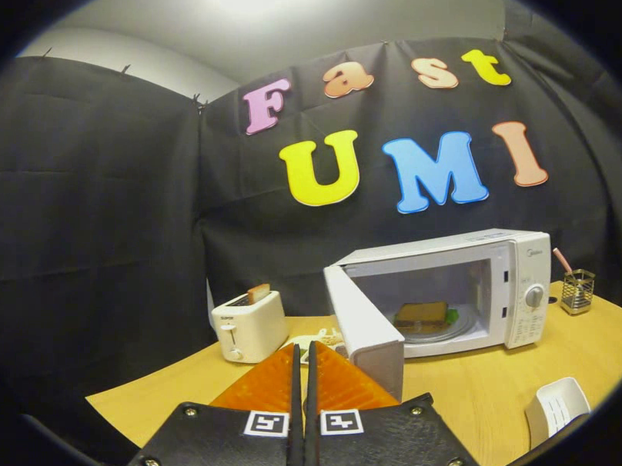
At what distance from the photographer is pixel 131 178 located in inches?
30.49

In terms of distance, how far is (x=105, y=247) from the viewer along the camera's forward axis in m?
0.655

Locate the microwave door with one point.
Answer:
[365, 329]

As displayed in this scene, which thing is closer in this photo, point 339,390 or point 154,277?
point 339,390

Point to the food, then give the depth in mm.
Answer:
[423,314], 483 mm

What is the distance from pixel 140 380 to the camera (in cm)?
40.2

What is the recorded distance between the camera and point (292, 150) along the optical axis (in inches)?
37.72

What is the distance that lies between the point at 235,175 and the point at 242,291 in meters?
0.575

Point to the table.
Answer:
(483, 404)

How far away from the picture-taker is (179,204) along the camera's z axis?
0.976 metres

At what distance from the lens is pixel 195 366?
514 mm

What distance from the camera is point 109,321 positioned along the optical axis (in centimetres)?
60.2

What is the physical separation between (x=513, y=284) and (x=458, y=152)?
605 millimetres

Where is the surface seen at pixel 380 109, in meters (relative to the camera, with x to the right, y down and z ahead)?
(0.264, -0.542, 0.829)

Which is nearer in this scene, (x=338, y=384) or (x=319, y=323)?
(x=338, y=384)

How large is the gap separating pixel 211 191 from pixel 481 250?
106.4 cm

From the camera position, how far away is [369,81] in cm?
84.2

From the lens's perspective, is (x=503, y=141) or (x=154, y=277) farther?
(x=154, y=277)

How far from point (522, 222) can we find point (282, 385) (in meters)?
0.906

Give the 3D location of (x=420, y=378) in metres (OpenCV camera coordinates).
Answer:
(0.196, 0.291, 0.342)
